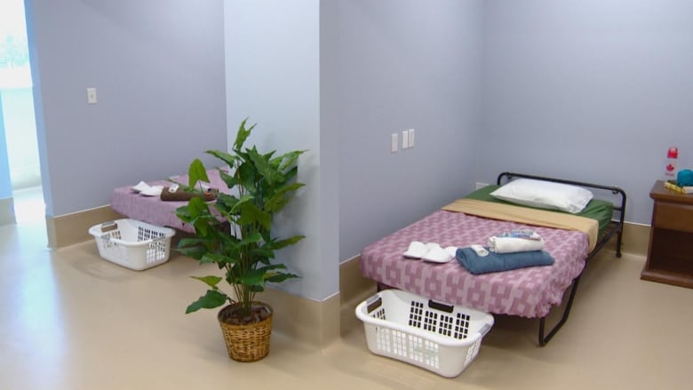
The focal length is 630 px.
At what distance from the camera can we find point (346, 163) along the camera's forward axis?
3.61 m

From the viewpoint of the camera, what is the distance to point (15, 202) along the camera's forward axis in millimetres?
6012

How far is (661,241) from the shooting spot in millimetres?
4363

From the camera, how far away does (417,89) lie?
166 inches

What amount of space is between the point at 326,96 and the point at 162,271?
2.03 metres

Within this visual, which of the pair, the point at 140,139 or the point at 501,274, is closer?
the point at 501,274

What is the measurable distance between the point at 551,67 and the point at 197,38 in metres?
2.93

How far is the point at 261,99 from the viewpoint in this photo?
3227mm

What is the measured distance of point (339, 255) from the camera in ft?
12.0

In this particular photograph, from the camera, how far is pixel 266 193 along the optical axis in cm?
305

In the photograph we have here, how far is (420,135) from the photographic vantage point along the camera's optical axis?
432 cm

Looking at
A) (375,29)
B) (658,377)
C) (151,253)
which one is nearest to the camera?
(658,377)

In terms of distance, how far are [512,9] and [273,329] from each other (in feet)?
10.0

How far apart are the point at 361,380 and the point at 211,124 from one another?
11.0ft

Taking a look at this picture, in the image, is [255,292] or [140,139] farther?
[140,139]

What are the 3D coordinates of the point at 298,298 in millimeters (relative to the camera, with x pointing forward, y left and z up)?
(3297, 253, -537)

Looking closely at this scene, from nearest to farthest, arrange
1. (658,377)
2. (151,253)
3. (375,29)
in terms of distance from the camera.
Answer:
(658,377) → (375,29) → (151,253)

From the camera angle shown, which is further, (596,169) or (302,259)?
(596,169)

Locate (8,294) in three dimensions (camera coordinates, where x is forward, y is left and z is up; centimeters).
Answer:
(395, 211, -62)

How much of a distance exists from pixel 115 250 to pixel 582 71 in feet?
11.8

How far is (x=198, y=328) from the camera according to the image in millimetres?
3488

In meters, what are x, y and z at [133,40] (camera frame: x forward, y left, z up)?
(5.00, 1.68, 1.22)

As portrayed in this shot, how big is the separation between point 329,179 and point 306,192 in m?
0.13
